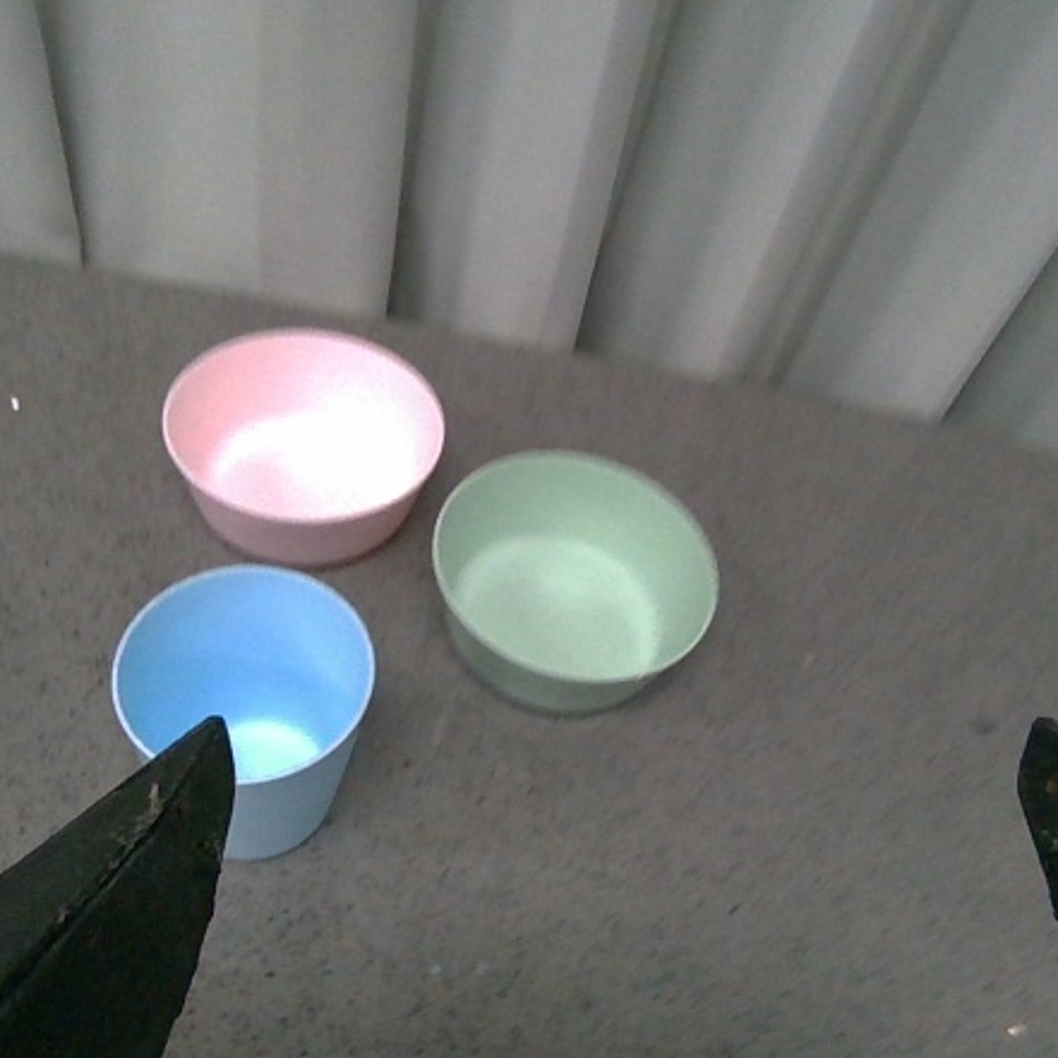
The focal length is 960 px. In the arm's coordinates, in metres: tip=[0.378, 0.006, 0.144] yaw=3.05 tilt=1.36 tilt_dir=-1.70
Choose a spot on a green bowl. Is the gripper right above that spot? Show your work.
Green bowl: pixel (574, 572)
Going straight down, the gripper lands: below the picture
Error right in the picture ≈ 0.047 m
Error up in the picture ≈ 0.251 m
Picture right, in the arm's axes = (cos(yaw), sin(yaw)) = (cos(3.05), sin(3.05)) = (-0.996, 0.091)
Picture up, in the arm's axes = (-sin(yaw), cos(yaw)) = (-0.091, -0.996)
Move = error right × picture right + error up × picture up = 0.047 × (-0.996, 0.091) + 0.251 × (-0.091, -0.996) = (-0.070, -0.246) m
Goal = tip + move = (0.378, 0.006) + (-0.070, -0.246) = (0.308, -0.240) m
Distance to move = √((-0.070)² + (-0.246)²) = 0.256 m
Lined up (within 0.02 m)? 0.256 ≥ 0.02, so no
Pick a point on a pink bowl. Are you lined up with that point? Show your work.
Pink bowl: pixel (303, 435)
Going straight down, the gripper lands: below the picture
Error right in the picture ≈ -0.086 m
Error up in the picture ≈ 0.312 m
Picture right, in the arm's axes = (cos(yaw), sin(yaw)) = (cos(3.05), sin(3.05)) = (-0.996, 0.091)
Picture up, in the arm's axes = (-sin(yaw), cos(yaw)) = (-0.091, -0.996)
Move = error right × picture right + error up × picture up = -0.086 × (-0.996, 0.091) + 0.312 × (-0.091, -0.996) = (0.057, -0.319) m
Goal = tip + move = (0.378, 0.006) + (0.057, -0.319) = (0.435, -0.313) m
Distance to move = √(0.057² + (-0.319)²) = 0.324 m
Lined up (within 0.02 m)? 0.324 ≥ 0.02, so no
